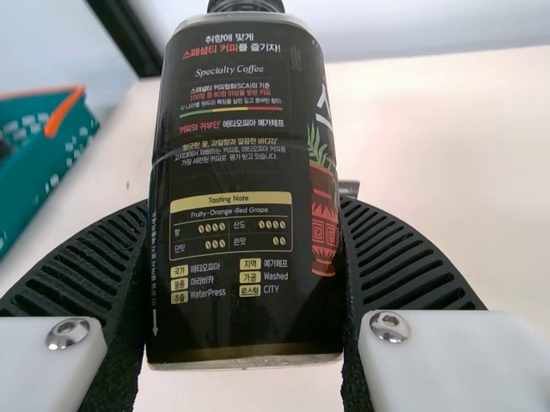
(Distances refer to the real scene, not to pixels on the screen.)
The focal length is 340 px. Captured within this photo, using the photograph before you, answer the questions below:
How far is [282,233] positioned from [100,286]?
0.151 ft

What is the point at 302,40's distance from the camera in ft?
0.340

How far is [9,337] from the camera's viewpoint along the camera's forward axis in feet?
0.201

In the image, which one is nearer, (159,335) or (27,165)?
(159,335)

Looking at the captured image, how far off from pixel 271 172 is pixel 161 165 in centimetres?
3.2

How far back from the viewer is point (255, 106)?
94mm

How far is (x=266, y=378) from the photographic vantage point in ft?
0.846

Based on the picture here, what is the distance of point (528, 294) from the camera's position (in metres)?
0.237

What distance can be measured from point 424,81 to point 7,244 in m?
0.550

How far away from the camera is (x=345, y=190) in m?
0.334

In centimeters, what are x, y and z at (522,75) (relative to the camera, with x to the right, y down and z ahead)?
(25.5, -13.6, 34.6)

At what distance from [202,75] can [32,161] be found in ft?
1.520

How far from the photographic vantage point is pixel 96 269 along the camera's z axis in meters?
0.084

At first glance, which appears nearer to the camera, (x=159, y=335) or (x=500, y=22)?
(x=159, y=335)

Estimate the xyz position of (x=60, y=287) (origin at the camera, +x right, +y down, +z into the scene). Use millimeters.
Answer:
(-50, 19, 77)

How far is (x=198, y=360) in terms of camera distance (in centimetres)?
8.0

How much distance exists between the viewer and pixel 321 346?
0.084 metres

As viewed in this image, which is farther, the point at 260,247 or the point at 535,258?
the point at 535,258

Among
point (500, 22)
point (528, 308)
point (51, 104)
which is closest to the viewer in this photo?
point (528, 308)

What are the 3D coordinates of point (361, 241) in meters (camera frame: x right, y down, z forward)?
(0.023, 0.010, 0.093)

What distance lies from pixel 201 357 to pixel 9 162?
1.556 feet

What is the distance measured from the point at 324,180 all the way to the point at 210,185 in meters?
0.031

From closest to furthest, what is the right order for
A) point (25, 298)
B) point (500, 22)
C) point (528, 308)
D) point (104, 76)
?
point (25, 298) → point (528, 308) → point (500, 22) → point (104, 76)
